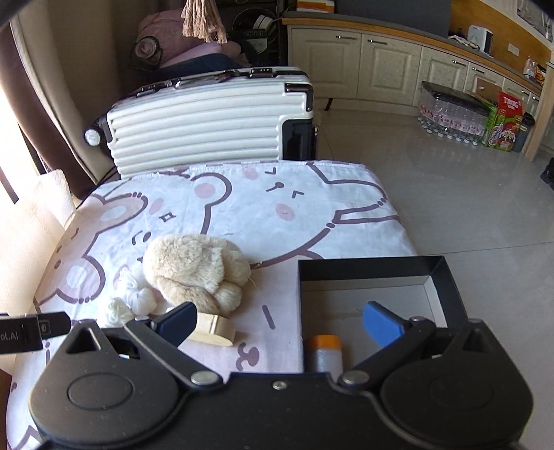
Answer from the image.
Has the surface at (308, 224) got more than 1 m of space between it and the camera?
no
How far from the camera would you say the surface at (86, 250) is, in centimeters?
approx. 40.8 cm
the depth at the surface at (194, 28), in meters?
approx. 0.303 m
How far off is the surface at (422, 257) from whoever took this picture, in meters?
approx. 0.303 m
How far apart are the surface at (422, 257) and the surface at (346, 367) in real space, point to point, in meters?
approx. 0.170 m
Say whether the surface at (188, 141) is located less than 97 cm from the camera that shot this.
yes
